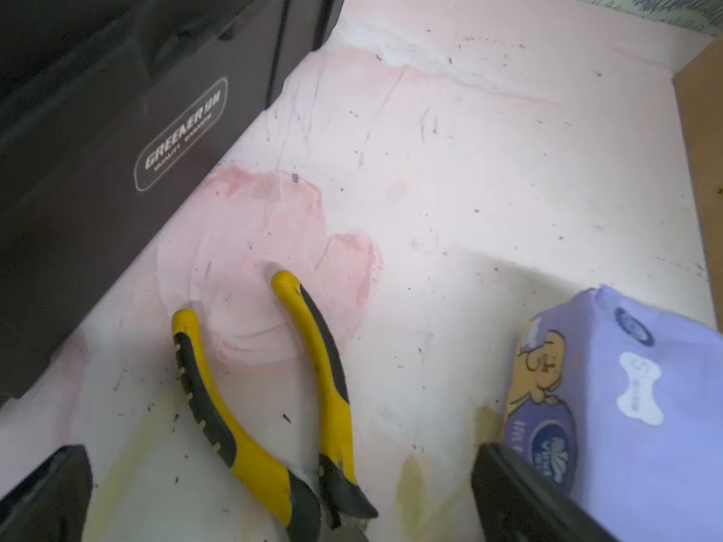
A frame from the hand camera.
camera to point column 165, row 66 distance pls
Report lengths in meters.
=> approx. 0.104 meters
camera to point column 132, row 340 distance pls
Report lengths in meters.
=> approx. 0.163 meters
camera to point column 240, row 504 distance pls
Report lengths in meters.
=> approx. 0.154 meters
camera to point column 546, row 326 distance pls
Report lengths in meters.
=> approx. 0.194 meters
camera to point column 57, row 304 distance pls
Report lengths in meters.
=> approx. 0.128 meters
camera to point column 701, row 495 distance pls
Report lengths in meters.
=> approx. 0.143 meters
